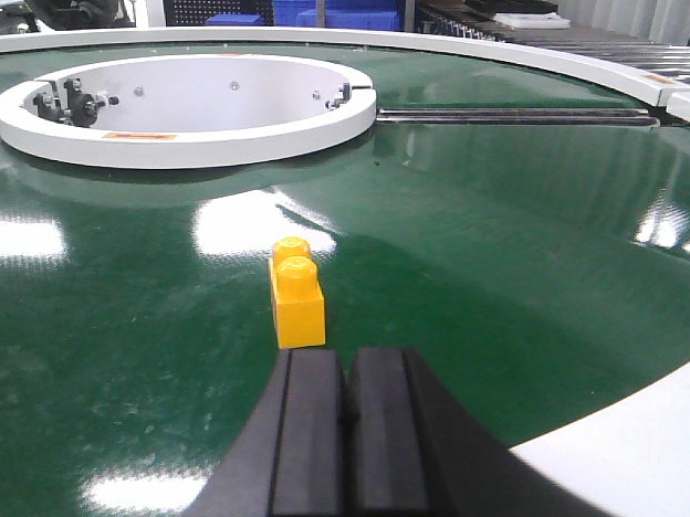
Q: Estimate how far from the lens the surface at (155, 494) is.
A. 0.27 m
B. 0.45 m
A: A
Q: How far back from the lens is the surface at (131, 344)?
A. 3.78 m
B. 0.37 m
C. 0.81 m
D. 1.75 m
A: B
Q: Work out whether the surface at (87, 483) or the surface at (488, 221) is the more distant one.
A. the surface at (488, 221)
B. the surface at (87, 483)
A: A
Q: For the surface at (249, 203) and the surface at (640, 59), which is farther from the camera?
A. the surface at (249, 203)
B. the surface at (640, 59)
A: B
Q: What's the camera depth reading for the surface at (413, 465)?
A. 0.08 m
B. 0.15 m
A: A
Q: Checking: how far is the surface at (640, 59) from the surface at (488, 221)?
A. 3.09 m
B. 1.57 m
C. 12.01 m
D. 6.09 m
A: B
